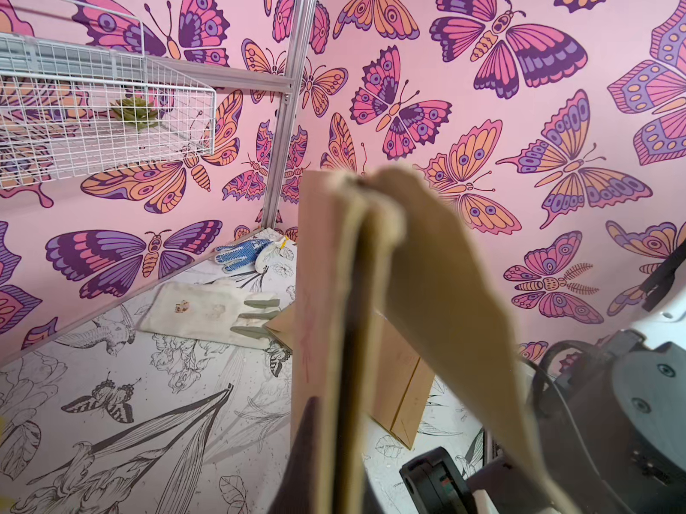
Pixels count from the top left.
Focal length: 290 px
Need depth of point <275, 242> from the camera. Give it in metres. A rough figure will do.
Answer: roughly 0.80 m
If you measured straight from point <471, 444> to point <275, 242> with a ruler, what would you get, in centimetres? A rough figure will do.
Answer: roughly 61 cm
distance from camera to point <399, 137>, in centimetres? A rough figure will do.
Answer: roughly 72 cm
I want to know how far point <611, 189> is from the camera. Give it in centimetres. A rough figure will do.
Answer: roughly 60 cm
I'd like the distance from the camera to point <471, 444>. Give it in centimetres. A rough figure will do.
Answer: roughly 55 cm
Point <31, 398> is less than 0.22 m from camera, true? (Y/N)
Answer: N
